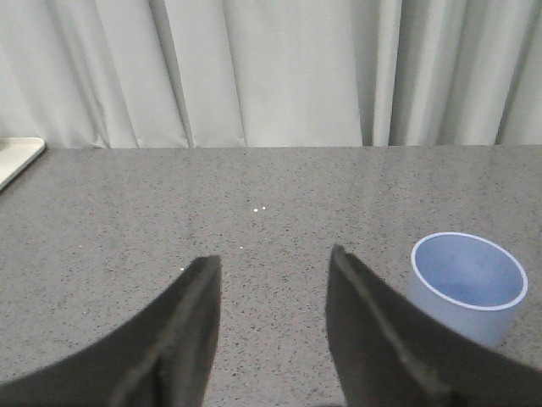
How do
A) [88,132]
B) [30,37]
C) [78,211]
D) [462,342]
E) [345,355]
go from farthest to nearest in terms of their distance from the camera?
1. [88,132]
2. [30,37]
3. [78,211]
4. [345,355]
5. [462,342]

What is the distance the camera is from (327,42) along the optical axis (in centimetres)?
59.7

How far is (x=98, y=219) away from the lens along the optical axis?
0.543 metres

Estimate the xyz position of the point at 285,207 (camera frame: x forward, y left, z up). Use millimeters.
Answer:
(551, -19, -30)

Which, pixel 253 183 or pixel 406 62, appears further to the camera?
pixel 406 62

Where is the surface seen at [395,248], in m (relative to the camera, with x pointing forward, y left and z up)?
(0.477, -0.141, -0.073)

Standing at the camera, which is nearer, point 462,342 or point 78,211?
point 462,342

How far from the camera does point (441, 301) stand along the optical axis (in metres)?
0.284

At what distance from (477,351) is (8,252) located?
54.9 cm

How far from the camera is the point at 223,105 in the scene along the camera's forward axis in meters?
0.650

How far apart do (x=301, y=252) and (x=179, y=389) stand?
1.309 feet

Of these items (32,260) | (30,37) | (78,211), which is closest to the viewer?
(32,260)

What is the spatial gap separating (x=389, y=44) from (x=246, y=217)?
328 mm

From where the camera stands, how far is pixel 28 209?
567 millimetres

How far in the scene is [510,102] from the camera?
686mm

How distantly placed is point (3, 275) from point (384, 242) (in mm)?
428

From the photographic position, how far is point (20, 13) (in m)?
0.584

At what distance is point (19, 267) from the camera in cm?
47.1

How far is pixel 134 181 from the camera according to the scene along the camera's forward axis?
0.618 m

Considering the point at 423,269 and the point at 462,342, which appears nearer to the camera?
the point at 462,342

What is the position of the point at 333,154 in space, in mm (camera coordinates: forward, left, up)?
(669, -99, 48)

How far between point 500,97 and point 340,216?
1.117 feet

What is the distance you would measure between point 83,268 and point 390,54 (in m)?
0.502
